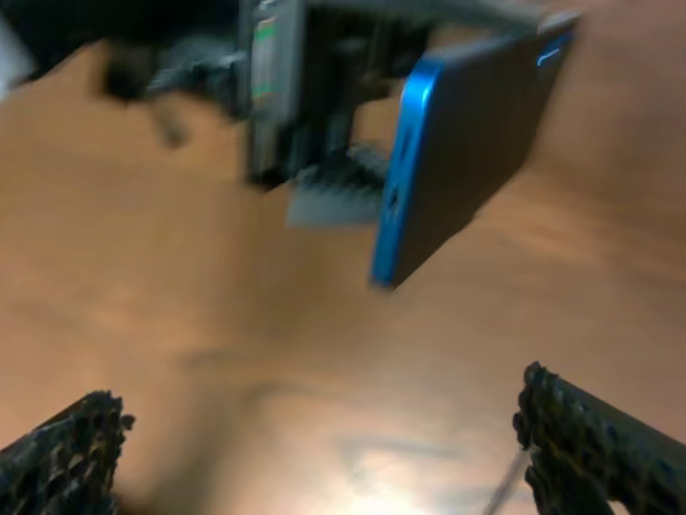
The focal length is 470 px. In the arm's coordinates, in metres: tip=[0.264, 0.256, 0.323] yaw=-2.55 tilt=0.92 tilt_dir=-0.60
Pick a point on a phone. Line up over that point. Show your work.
Phone: pixel (480, 85)
Where the gripper would land: (487, 446)
Gap right in the image: about 0.044 m
Gap up in the image: about 0.097 m
Image right, in the arm's axes = (cos(yaw), sin(yaw)) = (cos(-2.55), sin(-2.55)) = (-0.830, -0.558)
Image up, in the arm's axes = (-sin(yaw), cos(yaw)) = (0.558, -0.830)
Move = gap right * image right + gap up * image up = 0.044 * (-0.830, -0.558) + 0.097 * (0.558, -0.830) = (0.018, -0.105) m
Target = tip + move = (0.264, 0.256) + (0.018, -0.105) = (0.282, 0.151) m
Distance to move = sqrt(0.018^2 + (-0.105)^2) = 0.107 m
Lined up before moving (within 0.02 m)? 0.107 >= 0.02, so no
